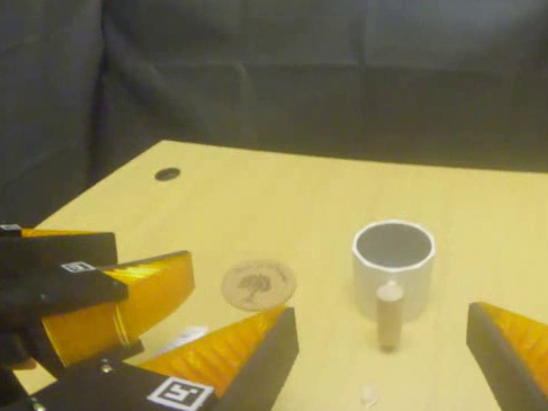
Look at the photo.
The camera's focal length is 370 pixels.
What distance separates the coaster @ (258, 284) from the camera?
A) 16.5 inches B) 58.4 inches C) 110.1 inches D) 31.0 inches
A)

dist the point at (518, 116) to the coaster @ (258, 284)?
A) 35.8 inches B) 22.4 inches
B)

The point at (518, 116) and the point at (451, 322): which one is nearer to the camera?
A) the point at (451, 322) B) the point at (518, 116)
A)

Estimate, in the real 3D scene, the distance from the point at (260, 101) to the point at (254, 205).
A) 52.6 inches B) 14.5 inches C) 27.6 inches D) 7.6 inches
B)

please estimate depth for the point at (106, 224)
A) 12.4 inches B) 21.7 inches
B)

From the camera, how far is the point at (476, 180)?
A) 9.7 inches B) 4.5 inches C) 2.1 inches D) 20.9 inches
D)

